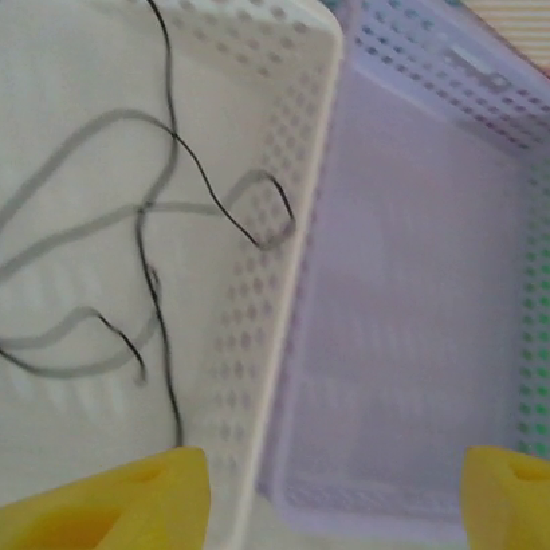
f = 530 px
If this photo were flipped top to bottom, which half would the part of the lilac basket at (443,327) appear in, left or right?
right
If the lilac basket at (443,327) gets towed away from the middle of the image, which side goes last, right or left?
left
